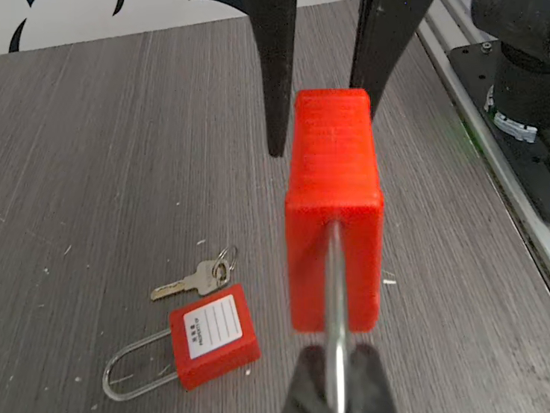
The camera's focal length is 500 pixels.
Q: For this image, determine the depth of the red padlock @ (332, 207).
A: 10.1 cm
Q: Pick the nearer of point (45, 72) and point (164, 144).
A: point (164, 144)
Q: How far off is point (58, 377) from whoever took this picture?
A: 34.3 cm
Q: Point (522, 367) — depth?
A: 29.3 cm
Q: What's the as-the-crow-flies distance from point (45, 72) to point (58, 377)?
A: 33.7 cm
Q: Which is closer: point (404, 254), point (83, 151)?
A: point (404, 254)
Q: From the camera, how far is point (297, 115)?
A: 12.8 cm
